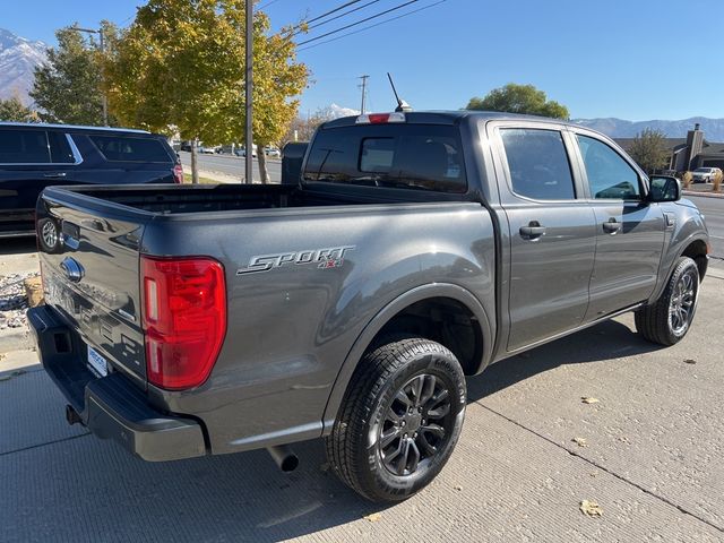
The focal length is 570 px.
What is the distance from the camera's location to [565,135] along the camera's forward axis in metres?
3.81

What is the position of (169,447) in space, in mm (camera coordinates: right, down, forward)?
(-707, 645, 2105)

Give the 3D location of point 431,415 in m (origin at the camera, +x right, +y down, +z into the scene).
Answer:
(0.35, 0.73, 2.90)

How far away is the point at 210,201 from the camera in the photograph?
399cm

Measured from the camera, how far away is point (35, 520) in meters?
2.64

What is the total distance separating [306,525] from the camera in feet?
8.79

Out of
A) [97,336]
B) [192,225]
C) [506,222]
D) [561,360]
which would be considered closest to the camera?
[192,225]

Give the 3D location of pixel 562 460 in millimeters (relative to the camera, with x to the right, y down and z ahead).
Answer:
(1133, 1069, 3238)

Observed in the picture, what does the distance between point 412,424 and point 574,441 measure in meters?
1.24

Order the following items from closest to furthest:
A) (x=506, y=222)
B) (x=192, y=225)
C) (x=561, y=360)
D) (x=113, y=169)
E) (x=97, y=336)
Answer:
(x=192, y=225)
(x=97, y=336)
(x=506, y=222)
(x=561, y=360)
(x=113, y=169)

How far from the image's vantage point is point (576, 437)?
11.5 feet

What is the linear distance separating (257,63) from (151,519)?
12345 mm

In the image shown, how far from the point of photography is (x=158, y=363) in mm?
2100

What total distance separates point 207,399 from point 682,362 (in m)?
4.17

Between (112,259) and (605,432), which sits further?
(605,432)

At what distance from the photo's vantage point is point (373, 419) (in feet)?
8.46

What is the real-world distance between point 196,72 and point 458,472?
11.9 meters

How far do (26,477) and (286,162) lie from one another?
3464 millimetres

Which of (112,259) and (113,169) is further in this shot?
(113,169)

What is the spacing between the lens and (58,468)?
10.1 feet

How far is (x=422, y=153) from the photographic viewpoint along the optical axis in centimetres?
346

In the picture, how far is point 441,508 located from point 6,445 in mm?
2478

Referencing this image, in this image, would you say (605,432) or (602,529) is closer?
(602,529)
